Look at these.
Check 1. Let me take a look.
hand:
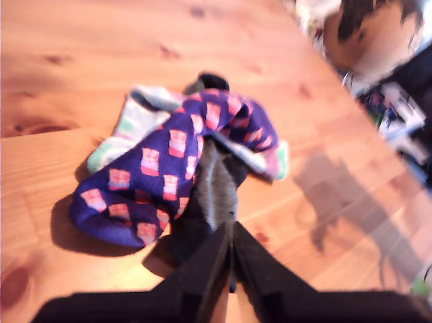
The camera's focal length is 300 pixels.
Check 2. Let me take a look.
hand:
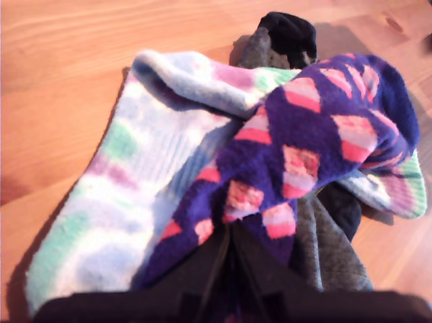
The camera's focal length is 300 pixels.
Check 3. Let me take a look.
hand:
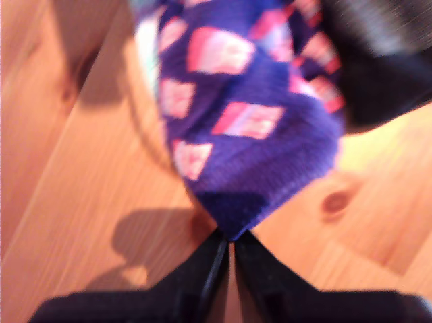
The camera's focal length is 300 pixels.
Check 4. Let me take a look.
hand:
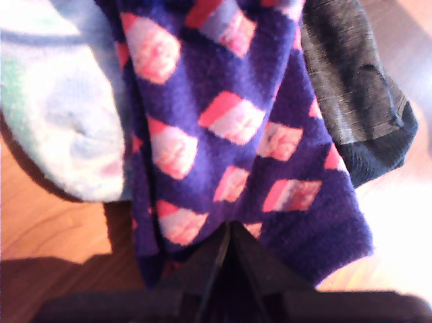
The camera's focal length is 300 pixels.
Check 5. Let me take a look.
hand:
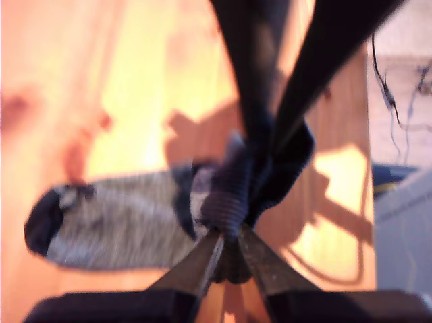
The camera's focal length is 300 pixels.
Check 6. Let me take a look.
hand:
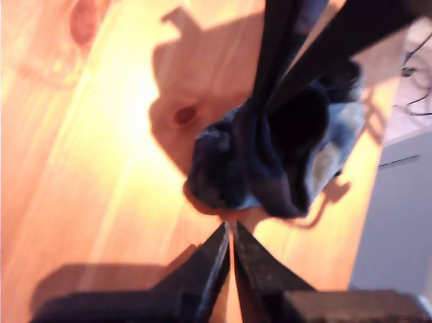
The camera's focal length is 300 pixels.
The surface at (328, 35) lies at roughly 11.3 centimeters from the camera.
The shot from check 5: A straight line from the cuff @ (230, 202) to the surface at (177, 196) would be 12.8 centimeters long.
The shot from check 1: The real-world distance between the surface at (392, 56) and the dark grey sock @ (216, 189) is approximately 73.6 centimeters.
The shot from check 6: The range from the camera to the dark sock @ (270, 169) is 14.6 centimeters.
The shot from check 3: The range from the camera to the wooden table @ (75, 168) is 21.0 centimeters.
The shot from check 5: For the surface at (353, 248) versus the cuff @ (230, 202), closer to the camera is the cuff @ (230, 202).
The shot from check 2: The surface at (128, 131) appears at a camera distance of 14.3 centimeters.
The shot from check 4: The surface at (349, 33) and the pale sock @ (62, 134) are 13.0 centimeters apart.
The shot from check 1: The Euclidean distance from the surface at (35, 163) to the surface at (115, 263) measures 10.6 centimeters.
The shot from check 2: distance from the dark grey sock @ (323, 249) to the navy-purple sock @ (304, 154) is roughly 6.1 centimeters
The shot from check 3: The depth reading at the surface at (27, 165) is 21.6 centimeters.
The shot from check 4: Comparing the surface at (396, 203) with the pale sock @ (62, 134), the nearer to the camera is the pale sock @ (62, 134).
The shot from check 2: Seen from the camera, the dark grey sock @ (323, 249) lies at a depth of 16.0 centimeters.
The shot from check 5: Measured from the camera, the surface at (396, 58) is 119.1 centimeters away.
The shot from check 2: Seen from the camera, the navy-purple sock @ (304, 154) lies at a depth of 12.9 centimeters.
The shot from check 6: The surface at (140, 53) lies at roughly 21.8 centimeters from the camera.
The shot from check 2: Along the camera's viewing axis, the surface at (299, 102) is 14.1 centimeters out.
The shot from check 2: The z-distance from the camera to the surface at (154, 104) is 15.3 centimeters.
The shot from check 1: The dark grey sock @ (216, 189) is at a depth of 30.0 centimeters.
